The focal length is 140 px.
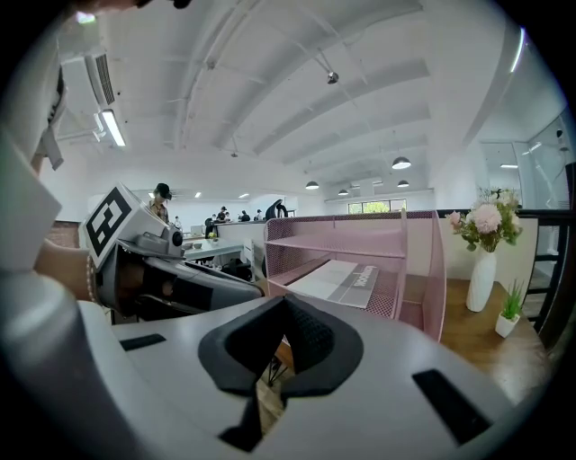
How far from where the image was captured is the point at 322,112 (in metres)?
2.67

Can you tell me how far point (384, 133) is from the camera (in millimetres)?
2978

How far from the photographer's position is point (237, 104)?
7.578ft

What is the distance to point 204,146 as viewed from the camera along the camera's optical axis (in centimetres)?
358.4

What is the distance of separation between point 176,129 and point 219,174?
1.91 m

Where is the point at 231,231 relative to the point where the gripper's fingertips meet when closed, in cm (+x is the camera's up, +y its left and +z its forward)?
(-1.2, 80.3, 182.8)

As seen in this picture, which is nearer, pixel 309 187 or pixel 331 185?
pixel 309 187

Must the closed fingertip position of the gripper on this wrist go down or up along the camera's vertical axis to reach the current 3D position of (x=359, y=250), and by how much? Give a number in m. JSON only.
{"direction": "up", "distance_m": 0.026}

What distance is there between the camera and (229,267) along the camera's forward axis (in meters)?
1.14

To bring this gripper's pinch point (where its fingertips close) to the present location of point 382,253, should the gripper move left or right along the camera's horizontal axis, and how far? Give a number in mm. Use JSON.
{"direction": "right", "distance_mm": 106}

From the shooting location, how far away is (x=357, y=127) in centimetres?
304.0

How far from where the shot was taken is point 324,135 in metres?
3.60

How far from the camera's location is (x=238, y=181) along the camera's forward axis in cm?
447.4

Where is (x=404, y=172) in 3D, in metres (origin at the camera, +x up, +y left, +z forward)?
(2.276, -4.883, 4.343)

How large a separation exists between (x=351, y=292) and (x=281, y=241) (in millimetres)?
151

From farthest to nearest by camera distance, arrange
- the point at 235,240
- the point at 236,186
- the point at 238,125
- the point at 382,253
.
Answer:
the point at 236,186 > the point at 238,125 > the point at 235,240 > the point at 382,253

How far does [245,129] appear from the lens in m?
3.24

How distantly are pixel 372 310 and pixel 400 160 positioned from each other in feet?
13.14

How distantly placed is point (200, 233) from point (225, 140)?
9.254 ft

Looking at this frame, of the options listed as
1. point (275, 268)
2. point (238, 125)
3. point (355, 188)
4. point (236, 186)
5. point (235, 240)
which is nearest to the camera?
point (275, 268)

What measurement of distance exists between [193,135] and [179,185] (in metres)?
1.53

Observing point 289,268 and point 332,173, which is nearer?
point 289,268

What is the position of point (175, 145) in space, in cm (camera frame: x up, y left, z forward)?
(233.1, 315.9, 286.0)

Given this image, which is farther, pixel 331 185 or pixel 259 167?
pixel 331 185

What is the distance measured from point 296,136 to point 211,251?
407.3cm

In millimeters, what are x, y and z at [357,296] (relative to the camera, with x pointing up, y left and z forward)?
(-101, -104, 172)

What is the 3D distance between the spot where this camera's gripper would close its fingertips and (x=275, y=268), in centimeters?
17.7
